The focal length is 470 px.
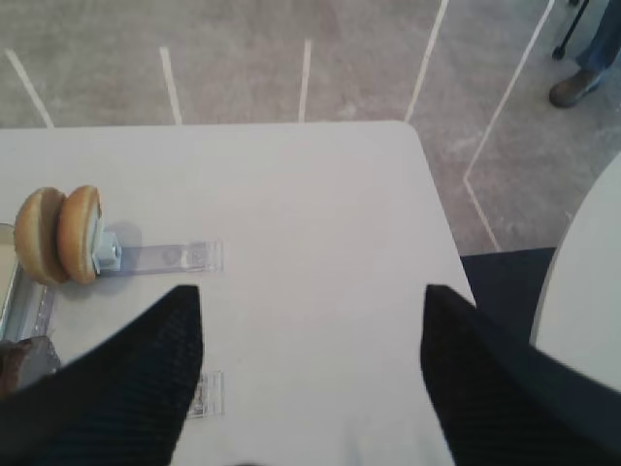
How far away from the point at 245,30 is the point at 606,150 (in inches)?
56.01

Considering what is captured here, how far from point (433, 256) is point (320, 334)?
15.9cm

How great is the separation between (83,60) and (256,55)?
0.605 meters

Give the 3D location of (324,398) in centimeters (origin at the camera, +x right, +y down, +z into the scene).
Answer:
(1.0, 16.9, 44.6)

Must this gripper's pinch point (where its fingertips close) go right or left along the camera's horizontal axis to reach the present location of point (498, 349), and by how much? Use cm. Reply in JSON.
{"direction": "right", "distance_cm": 3.4}

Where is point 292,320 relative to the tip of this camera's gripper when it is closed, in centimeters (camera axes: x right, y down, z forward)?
(-2.1, 8.0, 36.3)

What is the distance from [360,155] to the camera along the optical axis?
2.005 feet

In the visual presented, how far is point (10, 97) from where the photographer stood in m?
1.549

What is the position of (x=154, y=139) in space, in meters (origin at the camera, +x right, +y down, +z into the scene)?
(-0.200, -0.099, 0.598)

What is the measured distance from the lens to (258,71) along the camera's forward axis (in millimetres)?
1748

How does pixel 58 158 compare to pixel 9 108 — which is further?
pixel 9 108

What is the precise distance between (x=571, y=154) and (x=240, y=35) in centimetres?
130.4

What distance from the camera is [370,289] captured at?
510mm

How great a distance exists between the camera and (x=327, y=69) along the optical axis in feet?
5.891

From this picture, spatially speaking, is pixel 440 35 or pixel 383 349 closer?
pixel 383 349

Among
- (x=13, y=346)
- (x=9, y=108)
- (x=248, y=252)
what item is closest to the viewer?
(x=13, y=346)

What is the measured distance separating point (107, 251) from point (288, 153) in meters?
0.246

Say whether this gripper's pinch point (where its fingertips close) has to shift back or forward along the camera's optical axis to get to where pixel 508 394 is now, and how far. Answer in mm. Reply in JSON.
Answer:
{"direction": "back", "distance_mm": 47}

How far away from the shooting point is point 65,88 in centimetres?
159.4

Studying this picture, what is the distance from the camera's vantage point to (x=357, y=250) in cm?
53.5

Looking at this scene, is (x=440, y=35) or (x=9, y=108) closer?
(x=9, y=108)

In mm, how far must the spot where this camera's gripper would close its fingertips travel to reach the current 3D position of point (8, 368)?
328

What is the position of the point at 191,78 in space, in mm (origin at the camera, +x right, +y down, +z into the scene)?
(-432, -496, 1687)

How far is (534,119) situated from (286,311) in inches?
63.27

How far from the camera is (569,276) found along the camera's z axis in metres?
0.572

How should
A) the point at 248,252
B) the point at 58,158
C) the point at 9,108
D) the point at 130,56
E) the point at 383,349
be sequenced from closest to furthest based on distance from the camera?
1. the point at 383,349
2. the point at 248,252
3. the point at 58,158
4. the point at 9,108
5. the point at 130,56

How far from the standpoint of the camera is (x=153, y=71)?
1.684 metres
